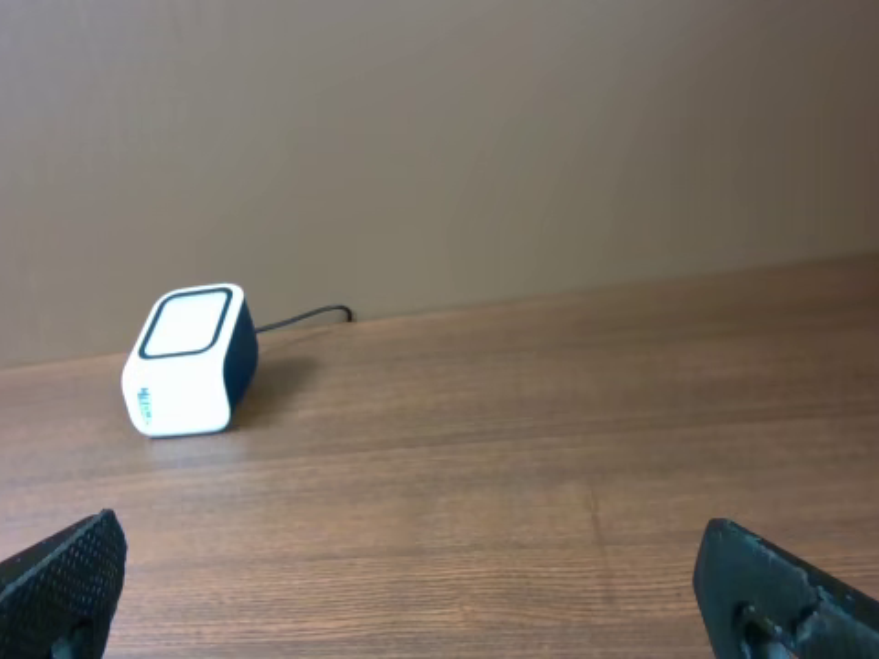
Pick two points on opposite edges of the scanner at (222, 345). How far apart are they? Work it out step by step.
True span ≈ 11.0 cm
Edges: (176, 291), (252, 380)
Span in the image = √((252 − 176)² + (380 − 291)²) = 117 px
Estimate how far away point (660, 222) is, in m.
0.586
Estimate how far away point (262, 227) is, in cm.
61.1
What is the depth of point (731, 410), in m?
0.404
